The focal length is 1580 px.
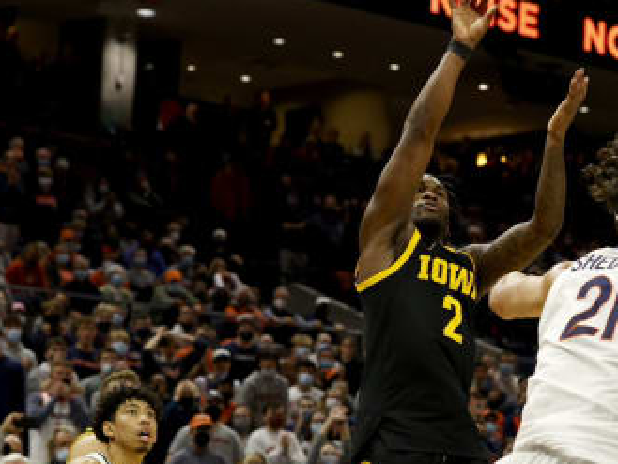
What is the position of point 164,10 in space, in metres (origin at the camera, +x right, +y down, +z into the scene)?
(-2.30, -3.54, 25.55)

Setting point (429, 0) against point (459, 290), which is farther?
point (429, 0)

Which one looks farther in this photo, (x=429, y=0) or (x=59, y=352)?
(x=429, y=0)

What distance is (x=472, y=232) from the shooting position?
81.0ft

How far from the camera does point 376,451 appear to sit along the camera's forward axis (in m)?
5.46

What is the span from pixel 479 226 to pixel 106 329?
10.7m

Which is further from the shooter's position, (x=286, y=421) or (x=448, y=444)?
(x=286, y=421)

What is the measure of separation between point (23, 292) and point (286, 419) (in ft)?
12.6

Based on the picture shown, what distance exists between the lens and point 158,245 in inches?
798

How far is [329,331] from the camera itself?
18886 millimetres

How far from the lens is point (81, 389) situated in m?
13.3

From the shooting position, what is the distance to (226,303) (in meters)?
18.7

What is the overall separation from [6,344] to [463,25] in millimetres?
9885

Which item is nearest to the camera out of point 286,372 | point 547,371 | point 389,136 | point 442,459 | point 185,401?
point 547,371

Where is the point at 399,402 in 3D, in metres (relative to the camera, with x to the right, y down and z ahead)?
(0.32, 0.60, 5.51)

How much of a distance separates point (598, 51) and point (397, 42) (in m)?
3.45

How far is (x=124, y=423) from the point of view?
6.72m

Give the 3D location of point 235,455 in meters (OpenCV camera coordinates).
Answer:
(-0.61, 1.87, 13.22)

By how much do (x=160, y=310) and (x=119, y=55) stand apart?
29.9 ft

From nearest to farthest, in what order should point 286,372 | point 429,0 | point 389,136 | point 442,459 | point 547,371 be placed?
point 547,371
point 442,459
point 286,372
point 429,0
point 389,136

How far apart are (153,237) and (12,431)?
8.14m

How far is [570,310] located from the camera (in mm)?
3988

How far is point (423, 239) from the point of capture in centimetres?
574
